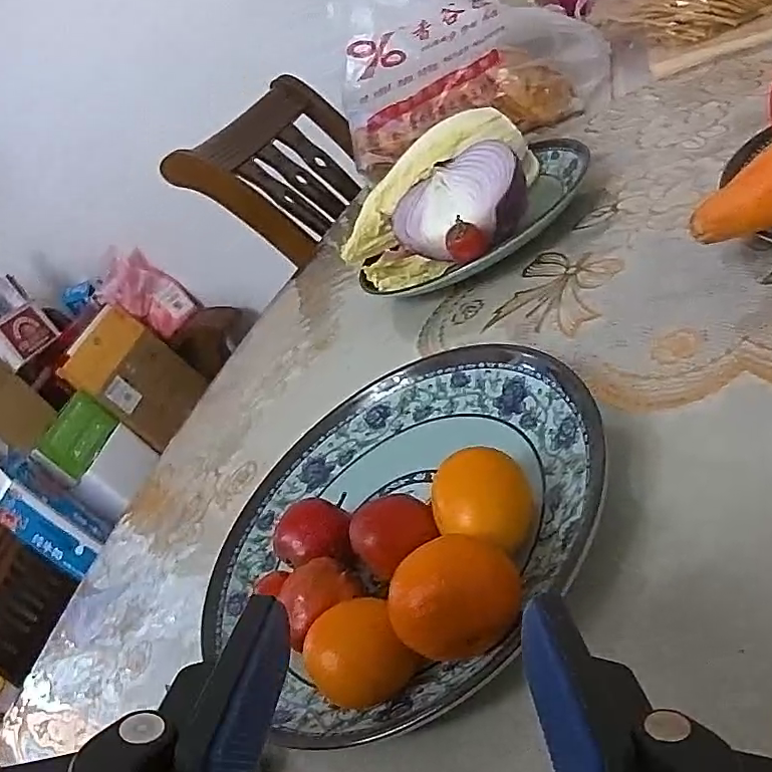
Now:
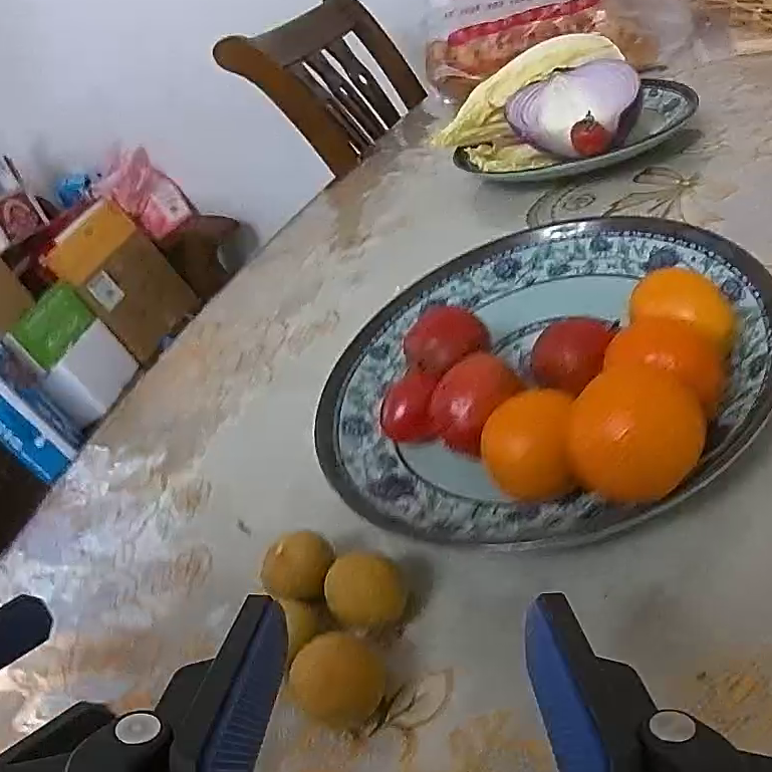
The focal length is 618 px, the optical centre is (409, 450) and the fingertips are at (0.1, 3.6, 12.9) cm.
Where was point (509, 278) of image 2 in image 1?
[380, 427]
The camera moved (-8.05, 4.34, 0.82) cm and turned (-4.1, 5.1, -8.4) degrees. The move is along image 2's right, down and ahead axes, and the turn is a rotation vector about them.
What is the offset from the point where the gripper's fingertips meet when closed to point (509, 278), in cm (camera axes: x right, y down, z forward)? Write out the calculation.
Same point in image 1: (380, 427)
Lens distortion: small
With the camera's turn undone = (380, 427) rotated by (4.1, -5.1, 8.4) degrees = (331, 374)
Disparity in x = 331 - 509 = -178 px
Pixels from centre = 331 - 409 = -78 px
Depth = (focal length × move right - pixels from centre × move ahead) / disparity = (618 × (-8.05) - (-78) × 0.82) / (-178) = (-4974.9 - (-63.96)) / (-178) = -4910.94 / (-178) = 27.6 cm
Right of the camera ≈ 4.6 cm
Down from the camera ≈ -8.0 cm
From the fingertips = (right, down, depth) - fingertips = (4.6, -8.0, 27.6) - (0.1, 3.6, 12.9) = (4.5, -11.6, 14.7) cm
Would the fingertips close on that exact spot? no
